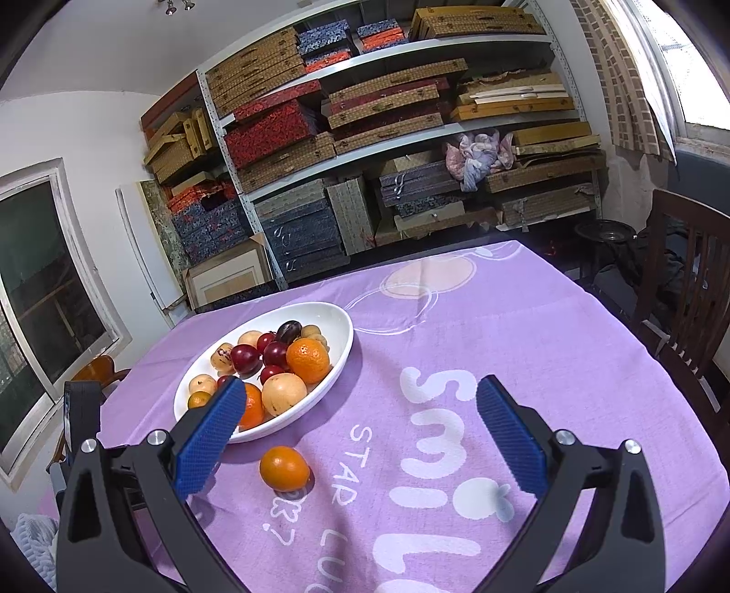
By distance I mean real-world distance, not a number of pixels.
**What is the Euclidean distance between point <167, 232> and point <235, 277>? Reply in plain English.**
A straight line from point <167, 232> to point <235, 277> would be 641 mm long.

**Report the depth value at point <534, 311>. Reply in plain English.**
Looking through the camera, point <534, 311> is about 281 mm away.

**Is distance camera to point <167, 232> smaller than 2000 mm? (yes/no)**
yes

